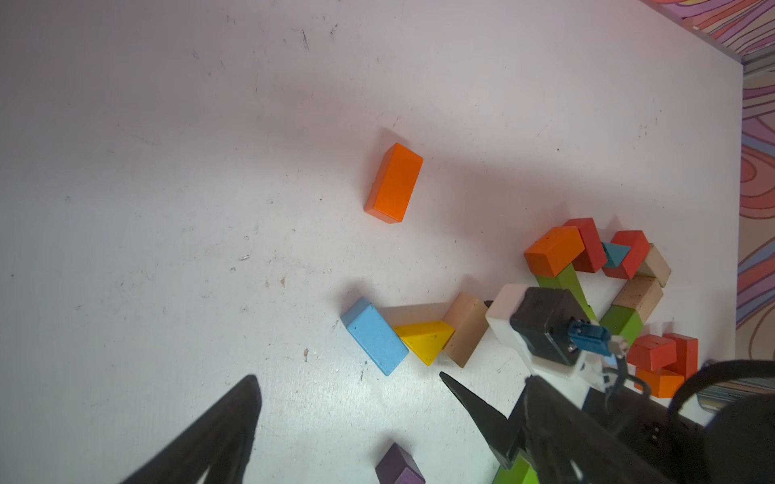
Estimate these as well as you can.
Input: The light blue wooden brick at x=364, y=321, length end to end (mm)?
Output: 62
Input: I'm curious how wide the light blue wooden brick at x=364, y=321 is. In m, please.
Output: 0.03
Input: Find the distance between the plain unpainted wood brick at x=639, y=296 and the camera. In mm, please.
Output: 368
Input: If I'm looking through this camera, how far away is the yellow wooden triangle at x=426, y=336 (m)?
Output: 0.25
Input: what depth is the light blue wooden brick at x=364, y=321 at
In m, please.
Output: 0.23
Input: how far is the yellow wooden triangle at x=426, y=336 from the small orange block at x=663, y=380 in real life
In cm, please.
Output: 39
